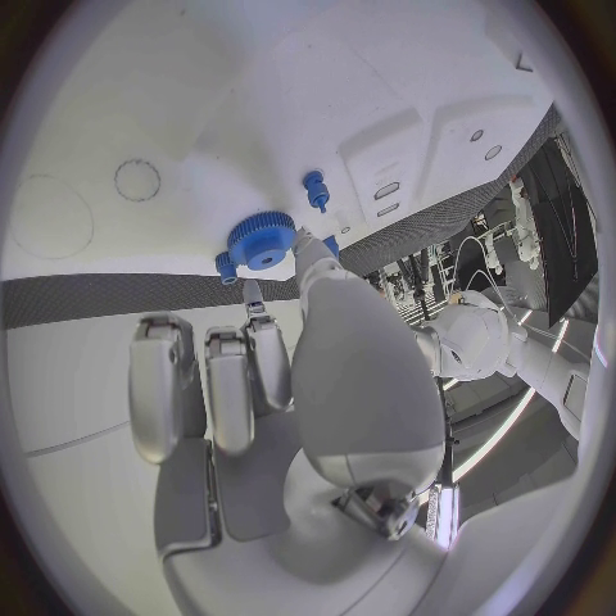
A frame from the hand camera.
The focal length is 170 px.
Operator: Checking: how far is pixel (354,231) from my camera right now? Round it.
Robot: 21 cm
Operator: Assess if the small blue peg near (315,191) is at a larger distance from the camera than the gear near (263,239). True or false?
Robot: false
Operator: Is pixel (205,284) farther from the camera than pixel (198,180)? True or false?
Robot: true
